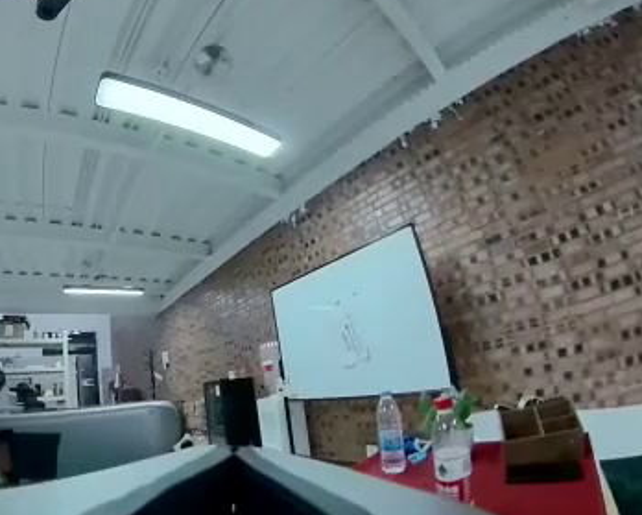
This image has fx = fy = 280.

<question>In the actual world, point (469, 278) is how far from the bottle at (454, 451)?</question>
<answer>1.43 meters</answer>
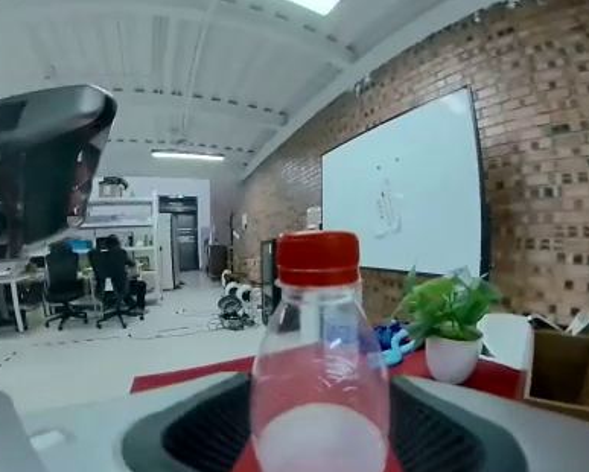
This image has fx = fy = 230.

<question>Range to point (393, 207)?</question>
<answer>1.23 meters</answer>
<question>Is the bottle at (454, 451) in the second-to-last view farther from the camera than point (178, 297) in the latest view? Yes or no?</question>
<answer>No</answer>
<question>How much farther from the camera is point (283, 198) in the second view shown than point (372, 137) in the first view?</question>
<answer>1.02 meters</answer>
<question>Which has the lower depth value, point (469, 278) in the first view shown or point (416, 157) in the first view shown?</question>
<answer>Point (469, 278) in the first view shown</answer>
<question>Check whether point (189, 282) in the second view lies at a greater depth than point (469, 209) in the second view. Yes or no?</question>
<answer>Yes</answer>
